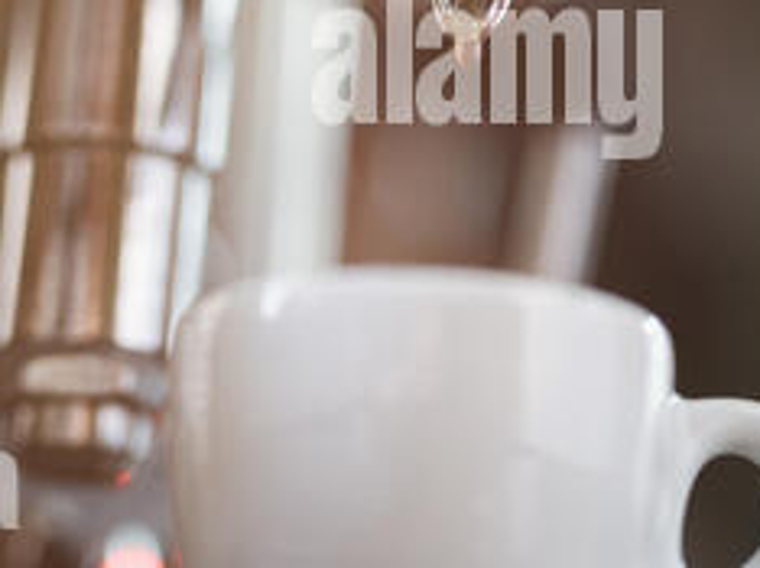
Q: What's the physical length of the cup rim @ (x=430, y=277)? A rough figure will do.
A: 6 cm
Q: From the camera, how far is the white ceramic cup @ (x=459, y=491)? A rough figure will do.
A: 30 cm
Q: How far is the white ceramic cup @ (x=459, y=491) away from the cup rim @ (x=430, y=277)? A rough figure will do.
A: 3 cm
